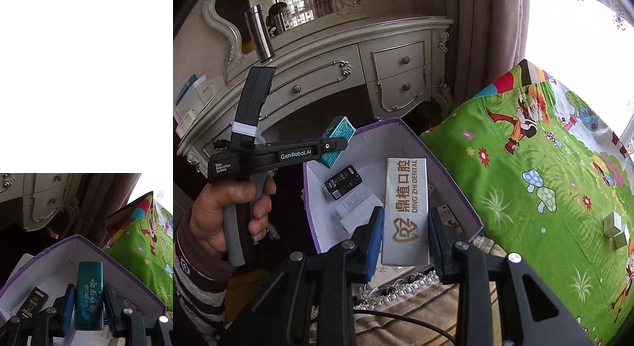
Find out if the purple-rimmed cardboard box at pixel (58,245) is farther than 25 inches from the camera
no
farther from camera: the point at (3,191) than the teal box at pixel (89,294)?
yes
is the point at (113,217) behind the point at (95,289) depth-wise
yes
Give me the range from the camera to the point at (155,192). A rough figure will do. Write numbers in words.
twenty-four inches
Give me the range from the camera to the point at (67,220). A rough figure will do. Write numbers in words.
thirty inches
